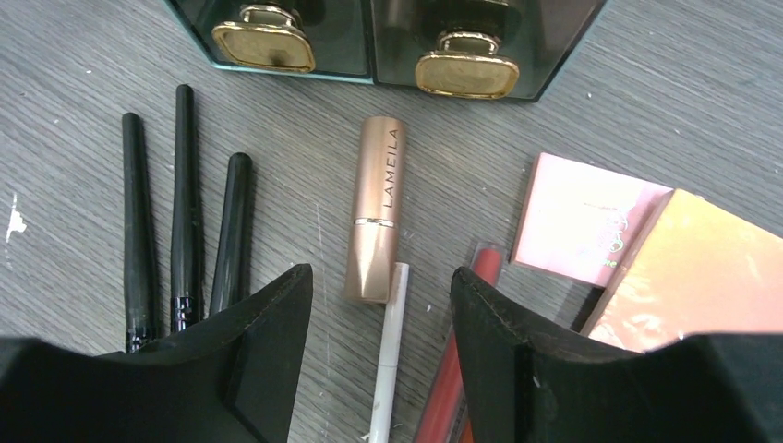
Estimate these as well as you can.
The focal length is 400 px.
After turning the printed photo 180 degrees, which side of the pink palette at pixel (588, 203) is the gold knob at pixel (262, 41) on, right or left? right
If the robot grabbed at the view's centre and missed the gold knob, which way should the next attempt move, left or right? left
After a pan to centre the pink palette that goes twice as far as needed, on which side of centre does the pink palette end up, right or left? left
